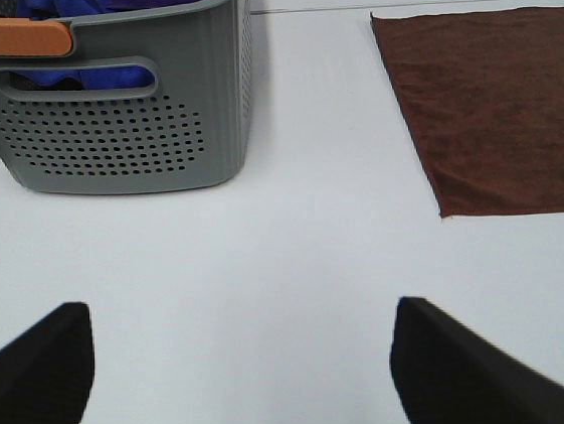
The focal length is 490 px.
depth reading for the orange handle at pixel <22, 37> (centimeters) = 33.5
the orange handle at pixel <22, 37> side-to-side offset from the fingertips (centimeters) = left 14.2
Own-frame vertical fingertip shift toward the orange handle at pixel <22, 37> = up
